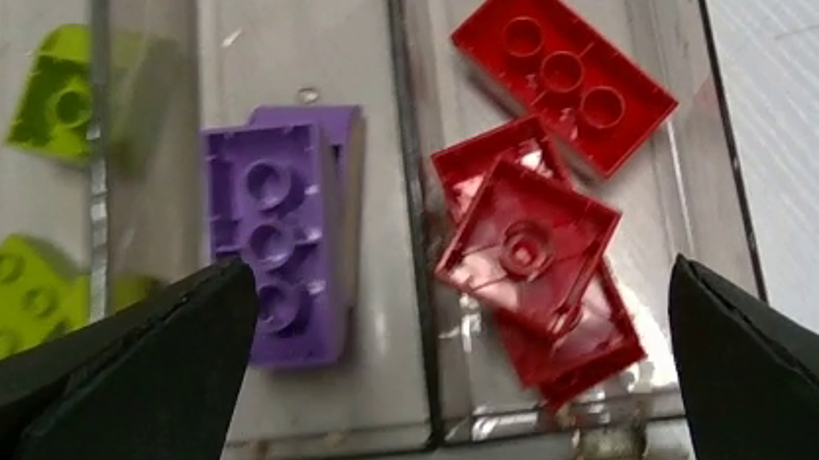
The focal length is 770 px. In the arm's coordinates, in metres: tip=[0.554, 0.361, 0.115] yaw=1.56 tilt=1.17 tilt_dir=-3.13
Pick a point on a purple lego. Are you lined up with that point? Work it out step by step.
Purple lego: at (272, 199)
Where the gripper would land if lowered vertically: (468, 295)
Error right in the image ≈ -0.054 m
Error up in the image ≈ 0.028 m
Image right, in the arm's axes = (cos(yaw), sin(yaw)) = (cos(1.56), sin(1.56)) = (0.011, 1.000)
Image up, in the arm's axes = (-sin(yaw), cos(yaw)) = (-1.000, 0.011)
Move = error right * image right + error up * image up = -0.054 * (0.011, 1.000) + 0.028 * (-1.000, 0.011) = (-0.029, -0.054) m
New position = tip + move = (0.554, 0.361) + (-0.029, -0.054) = (0.525, 0.307) m
Length of the move = sqrt((-0.029)^2 + (-0.054)^2) = 0.061 m
Lined up (within 0.02 m)? 0.061 >= 0.02, so no
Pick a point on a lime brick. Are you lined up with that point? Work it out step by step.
Lime brick: at (6, 309)
Where the gripper would land if lowered vertically: (468, 295)
Error right in the image ≈ -0.139 m
Error up in the image ≈ 0.001 m
Image right, in the arm's axes = (cos(yaw), sin(yaw)) = (cos(1.56), sin(1.56)) = (0.011, 1.000)
Image up, in the arm's axes = (-sin(yaw), cos(yaw)) = (-1.000, 0.011)
Move = error right * image right + error up * image up = -0.139 * (0.011, 1.000) + 0.001 * (-1.000, 0.011) = (-0.003, -0.139) m
New position = tip + move = (0.554, 0.361) + (-0.003, -0.139) = (0.551, 0.222) m
Length of the move = sqrt((-0.003)^2 + (-0.139)^2) = 0.139 m
Lined up (within 0.02 m)? 0.139 >= 0.02, so no
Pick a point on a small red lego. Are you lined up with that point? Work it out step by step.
Small red lego: at (535, 48)
Where the gripper would land if lowered vertically: (468, 295)
Error right in the image ≈ 0.016 m
Error up in the image ≈ 0.081 m
Image right, in the arm's axes = (cos(yaw), sin(yaw)) = (cos(1.56), sin(1.56)) = (0.011, 1.000)
Image up, in the arm's axes = (-sin(yaw), cos(yaw)) = (-1.000, 0.011)
Move = error right * image right + error up * image up = 0.016 * (0.011, 1.000) + 0.081 * (-1.000, 0.011) = (-0.081, 0.017) m
New position = tip + move = (0.554, 0.361) + (-0.081, 0.017) = (0.473, 0.378) m
Length of the move = sqrt((-0.081)^2 + 0.017^2) = 0.083 m
Lined up (within 0.02 m)? 0.083 >= 0.02, so no
